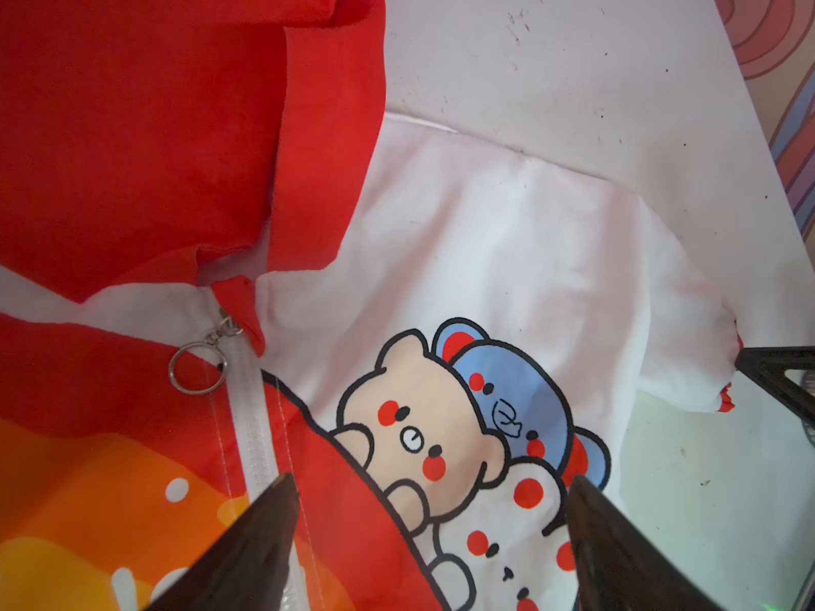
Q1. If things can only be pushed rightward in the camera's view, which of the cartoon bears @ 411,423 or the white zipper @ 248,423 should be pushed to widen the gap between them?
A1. The cartoon bears

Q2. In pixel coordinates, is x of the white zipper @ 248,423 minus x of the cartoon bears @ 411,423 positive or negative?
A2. Negative

